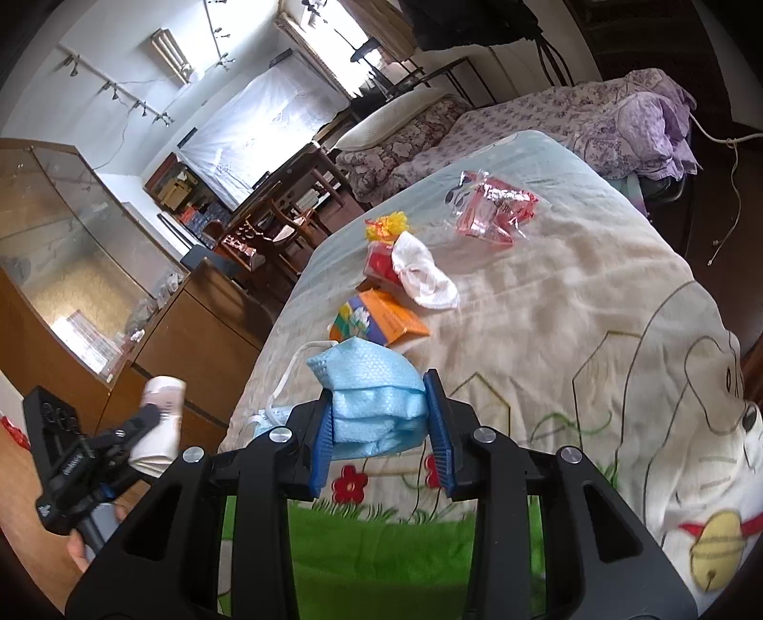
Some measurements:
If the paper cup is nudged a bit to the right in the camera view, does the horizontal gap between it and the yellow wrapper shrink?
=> Yes
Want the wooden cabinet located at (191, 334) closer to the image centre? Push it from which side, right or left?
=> Left
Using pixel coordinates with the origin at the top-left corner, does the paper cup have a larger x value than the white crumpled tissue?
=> No
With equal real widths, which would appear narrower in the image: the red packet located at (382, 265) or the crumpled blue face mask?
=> The red packet
